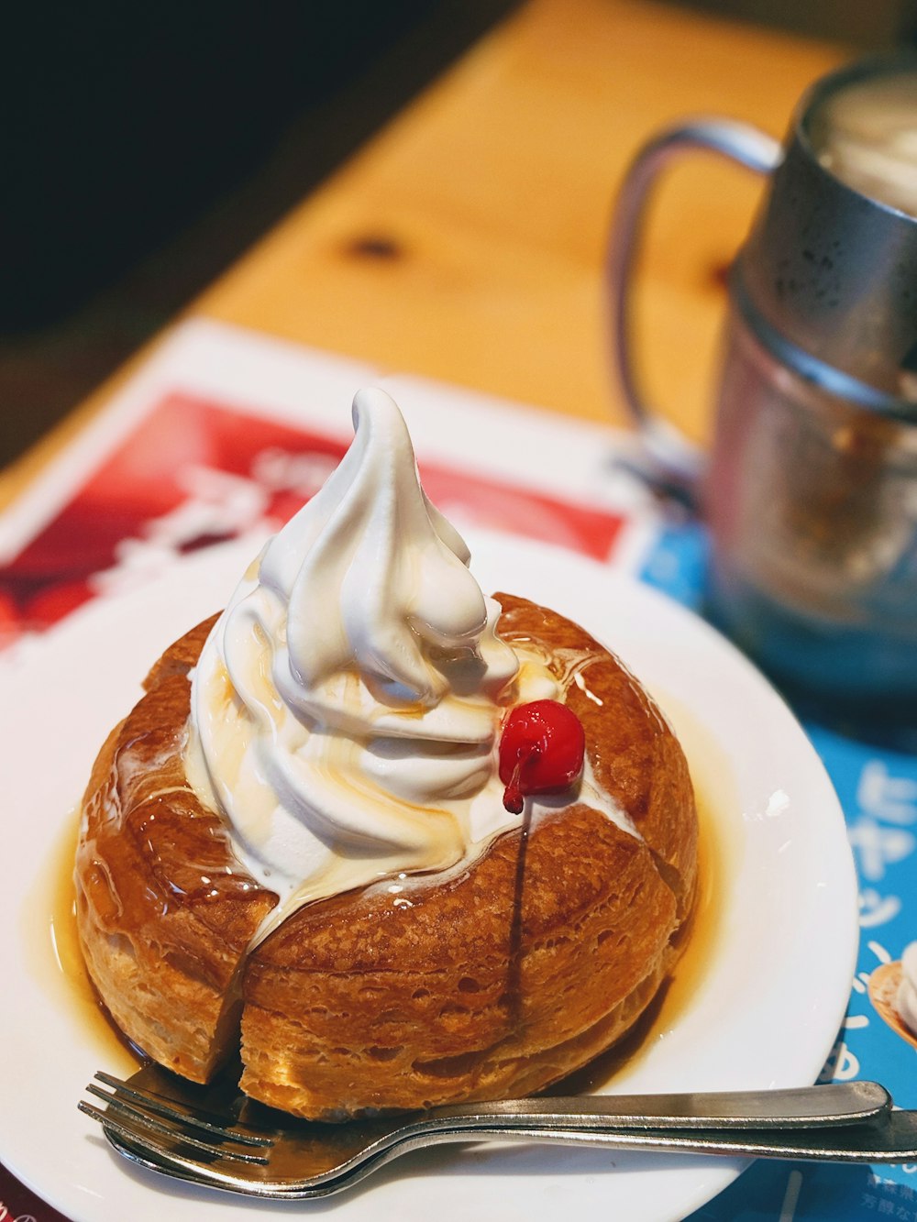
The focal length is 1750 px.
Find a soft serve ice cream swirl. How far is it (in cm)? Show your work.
Position in the image: (359, 683)
Endpoints: (329, 892), (392, 401)
Span in pixels = sqrt((392 - 329)^2 + (892 - 401)^2) = 495 px
Real span ≈ 9.2 cm
Depth = focal length * real span / span in pixels = 1750 * 9.2 / 495 = 32.5 cm
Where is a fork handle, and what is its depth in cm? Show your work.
Position in the image: (680, 1111)
Endpoints: (409, 1126), (889, 1104)
Span in pixels = sqrt((889 - 409)^2 + (1126 - 1104)^2) = 481 px
Real span ≈ 8.4 cm
Depth = focal length * real span / span in pixels = 1750 * 8.4 / 481 = 30.6 cm
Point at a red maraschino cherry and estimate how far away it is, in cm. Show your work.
Position in the image: (539, 751)
Endpoints: (512, 811), (561, 704)
Span in pixels = sqrt((561 - 512)^2 + (811 - 704)^2) = 118 px
Real span ≈ 2.2 cm
Depth = focal length * real span / span in pixels = 1750 * 2.2 / 118 = 32.6 cm
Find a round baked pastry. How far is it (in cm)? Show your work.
Position in the image: (409, 931)
Endpoints: (76, 873), (692, 839)
Span in pixels = sqrt((692 - 76)^2 + (873 - 839)^2) = 617 px
Real span ≈ 11.3 cm
Depth = focal length * real span / span in pixels = 1750 * 11.3 / 617 = 32.1 cm
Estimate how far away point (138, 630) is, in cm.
39.6
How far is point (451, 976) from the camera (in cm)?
30.9
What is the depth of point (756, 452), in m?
0.416
